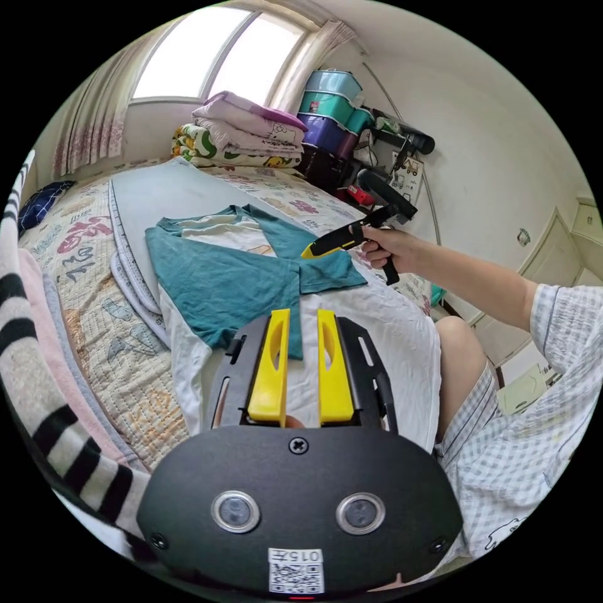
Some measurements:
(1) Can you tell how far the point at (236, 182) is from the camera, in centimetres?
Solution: 81
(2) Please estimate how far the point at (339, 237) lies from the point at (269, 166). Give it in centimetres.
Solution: 152
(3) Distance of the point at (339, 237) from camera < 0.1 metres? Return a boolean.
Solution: false
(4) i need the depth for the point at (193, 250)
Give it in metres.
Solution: 0.32
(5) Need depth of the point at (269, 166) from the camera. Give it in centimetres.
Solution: 124
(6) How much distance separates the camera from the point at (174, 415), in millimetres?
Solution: 167
